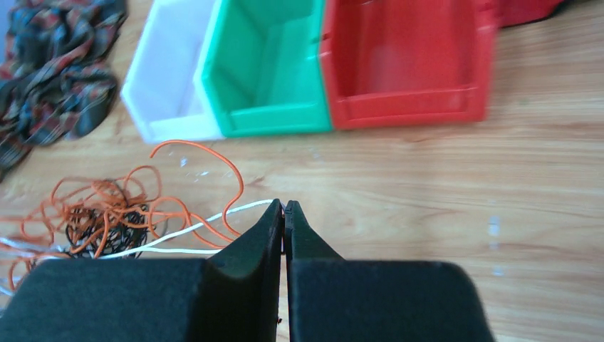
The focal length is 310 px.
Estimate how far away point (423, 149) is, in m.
0.264
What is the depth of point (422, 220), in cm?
24.6
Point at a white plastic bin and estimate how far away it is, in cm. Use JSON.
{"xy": [169, 106], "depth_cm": 39.4}
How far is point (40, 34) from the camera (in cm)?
51.2
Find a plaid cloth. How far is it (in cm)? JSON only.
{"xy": [57, 80], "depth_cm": 48.7}
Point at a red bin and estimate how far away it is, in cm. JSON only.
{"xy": [407, 48], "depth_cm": 30.0}
